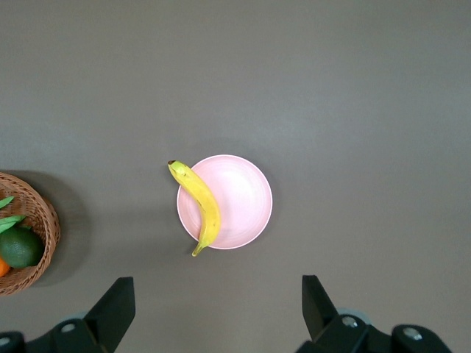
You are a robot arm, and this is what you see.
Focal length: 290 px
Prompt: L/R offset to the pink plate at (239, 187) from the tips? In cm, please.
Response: right by 2.0 centimeters

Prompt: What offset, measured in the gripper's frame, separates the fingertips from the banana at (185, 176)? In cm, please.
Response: left by 8.4 centimeters, up by 1.7 centimeters and forward by 38.9 centimeters

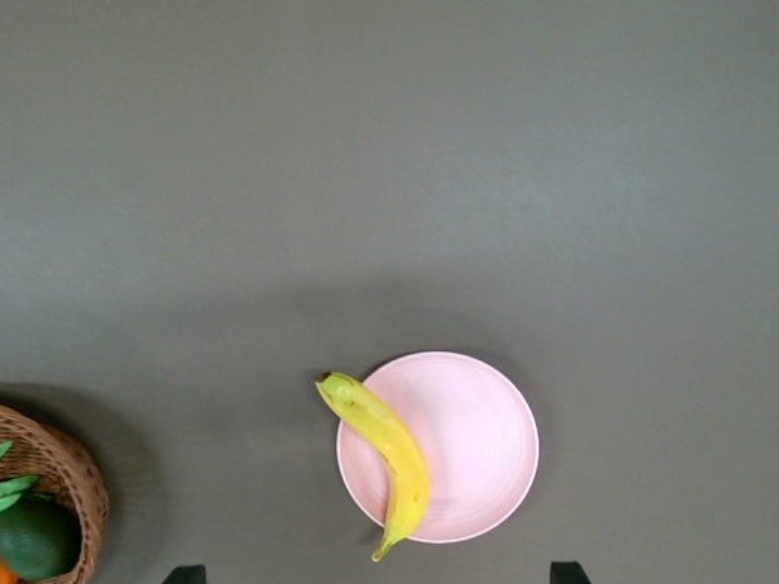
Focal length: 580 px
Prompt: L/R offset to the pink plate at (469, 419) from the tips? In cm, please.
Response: right by 6.6 centimeters

